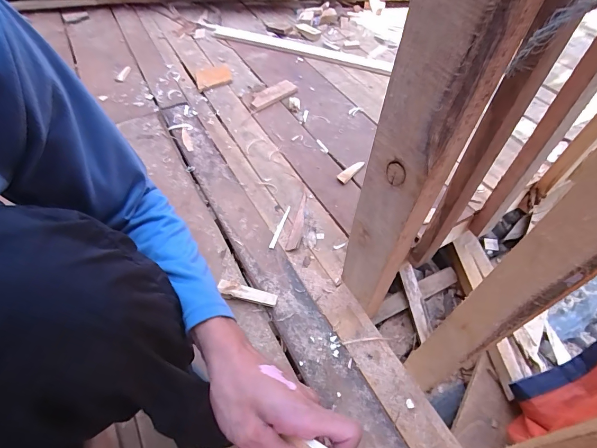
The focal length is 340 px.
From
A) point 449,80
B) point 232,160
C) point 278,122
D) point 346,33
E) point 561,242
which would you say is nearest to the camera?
point 561,242

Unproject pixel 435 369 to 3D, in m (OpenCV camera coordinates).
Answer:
(0.206, 0.218, 0.518)

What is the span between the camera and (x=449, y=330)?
0.44 meters

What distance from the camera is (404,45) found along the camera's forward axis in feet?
1.09

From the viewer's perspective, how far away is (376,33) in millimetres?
1504

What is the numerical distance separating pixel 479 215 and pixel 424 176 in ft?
1.79

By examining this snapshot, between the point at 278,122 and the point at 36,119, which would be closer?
the point at 36,119

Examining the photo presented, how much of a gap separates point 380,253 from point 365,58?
103.4 centimetres

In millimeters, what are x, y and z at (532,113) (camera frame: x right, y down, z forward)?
(745, -353, 1095)

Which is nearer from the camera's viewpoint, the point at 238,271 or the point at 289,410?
the point at 289,410

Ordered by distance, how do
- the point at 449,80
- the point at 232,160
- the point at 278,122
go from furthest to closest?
1. the point at 278,122
2. the point at 232,160
3. the point at 449,80

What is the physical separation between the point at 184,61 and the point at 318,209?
894mm

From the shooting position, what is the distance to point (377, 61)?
1.27 metres

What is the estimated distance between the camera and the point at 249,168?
0.93 m

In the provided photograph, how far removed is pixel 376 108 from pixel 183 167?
2.041 feet

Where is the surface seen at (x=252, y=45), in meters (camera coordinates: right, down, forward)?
(-0.183, -0.714, 1.377)

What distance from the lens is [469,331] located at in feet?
1.32

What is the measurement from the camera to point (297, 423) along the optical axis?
26.5 centimetres

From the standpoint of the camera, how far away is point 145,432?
54.1 centimetres

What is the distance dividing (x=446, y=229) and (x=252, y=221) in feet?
1.40

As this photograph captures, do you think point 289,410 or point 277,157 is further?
point 277,157

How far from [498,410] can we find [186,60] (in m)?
1.49

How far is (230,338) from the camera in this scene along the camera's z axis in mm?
316
